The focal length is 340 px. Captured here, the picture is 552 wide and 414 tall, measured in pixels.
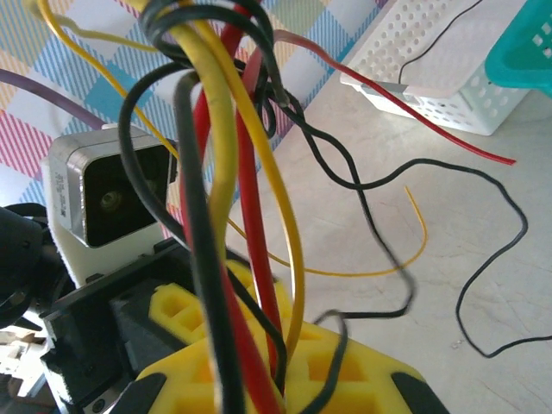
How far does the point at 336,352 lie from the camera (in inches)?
2.79

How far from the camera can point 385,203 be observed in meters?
0.41

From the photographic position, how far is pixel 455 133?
0.38m

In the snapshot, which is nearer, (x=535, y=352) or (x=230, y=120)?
(x=230, y=120)

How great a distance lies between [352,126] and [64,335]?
1.613 ft

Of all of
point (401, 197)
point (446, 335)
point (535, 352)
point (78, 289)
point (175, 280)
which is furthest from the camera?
point (401, 197)

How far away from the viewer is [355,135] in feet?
1.70

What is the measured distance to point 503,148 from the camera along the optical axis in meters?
0.33

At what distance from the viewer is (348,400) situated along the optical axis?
5.9cm

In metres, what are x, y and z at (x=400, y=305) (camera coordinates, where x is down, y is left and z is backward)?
(0.095, -0.125, -0.328)

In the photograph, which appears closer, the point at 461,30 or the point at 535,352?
the point at 535,352

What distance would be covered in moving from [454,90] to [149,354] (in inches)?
12.41

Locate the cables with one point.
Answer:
[245,216]

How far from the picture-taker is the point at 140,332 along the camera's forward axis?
0.12m

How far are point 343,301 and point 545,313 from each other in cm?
18.5

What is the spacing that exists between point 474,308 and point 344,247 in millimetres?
168

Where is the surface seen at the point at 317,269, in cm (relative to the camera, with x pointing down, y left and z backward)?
(7.9, -5.9, -44.0)

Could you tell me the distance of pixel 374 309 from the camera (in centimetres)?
34.8
